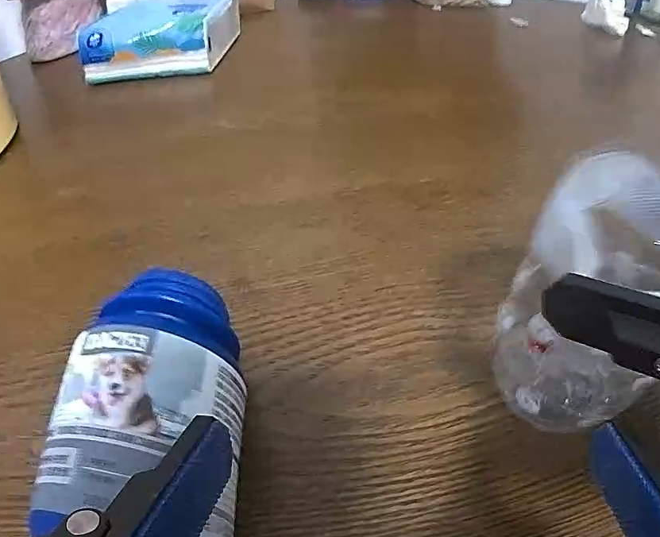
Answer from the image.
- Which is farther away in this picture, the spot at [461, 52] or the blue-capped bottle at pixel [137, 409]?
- The spot at [461, 52].
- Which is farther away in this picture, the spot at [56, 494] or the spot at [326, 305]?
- The spot at [326, 305].
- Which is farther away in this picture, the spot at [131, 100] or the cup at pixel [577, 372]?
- The spot at [131, 100].
